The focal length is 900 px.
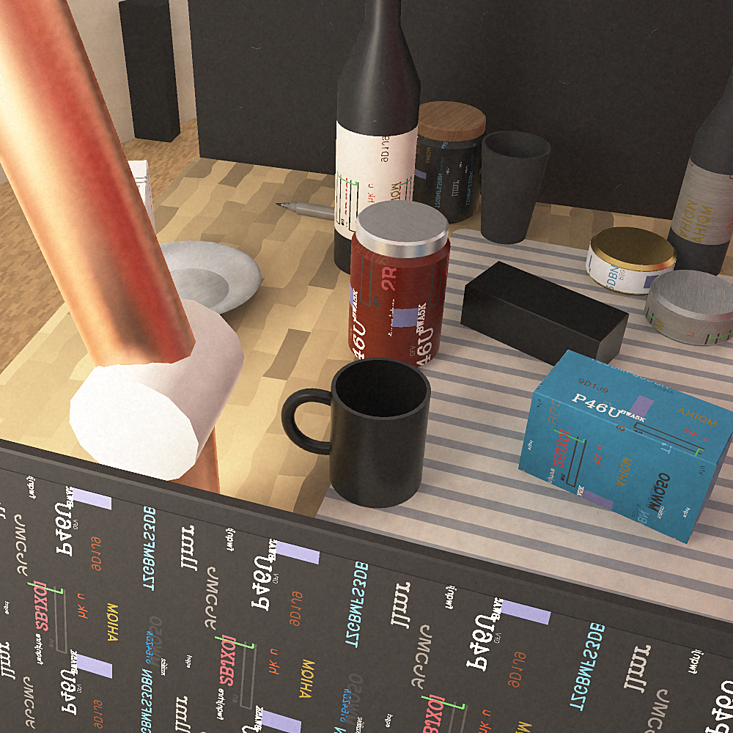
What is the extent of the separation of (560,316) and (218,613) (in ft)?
1.617

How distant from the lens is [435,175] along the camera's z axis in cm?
95.6

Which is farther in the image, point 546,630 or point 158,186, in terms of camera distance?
point 158,186

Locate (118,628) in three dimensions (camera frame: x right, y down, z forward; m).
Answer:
(-0.105, 0.111, 0.379)

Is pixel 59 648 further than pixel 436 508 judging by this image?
No

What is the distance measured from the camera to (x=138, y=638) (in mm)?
378

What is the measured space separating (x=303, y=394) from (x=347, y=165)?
291mm

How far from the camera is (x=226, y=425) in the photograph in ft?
2.345

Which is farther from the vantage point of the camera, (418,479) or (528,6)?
(528,6)

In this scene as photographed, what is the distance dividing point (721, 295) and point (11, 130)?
654mm

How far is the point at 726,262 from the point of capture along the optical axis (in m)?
0.955

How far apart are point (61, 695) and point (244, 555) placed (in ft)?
0.427

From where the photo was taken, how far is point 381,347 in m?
0.755

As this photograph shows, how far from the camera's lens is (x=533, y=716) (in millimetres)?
338

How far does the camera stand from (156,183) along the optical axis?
2923mm

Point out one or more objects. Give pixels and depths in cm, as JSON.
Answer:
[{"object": "jar", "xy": [398, 281], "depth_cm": 71.4}]

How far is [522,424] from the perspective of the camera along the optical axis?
2.383 feet

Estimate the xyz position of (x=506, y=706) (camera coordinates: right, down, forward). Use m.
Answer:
(0.053, 0.128, 0.339)
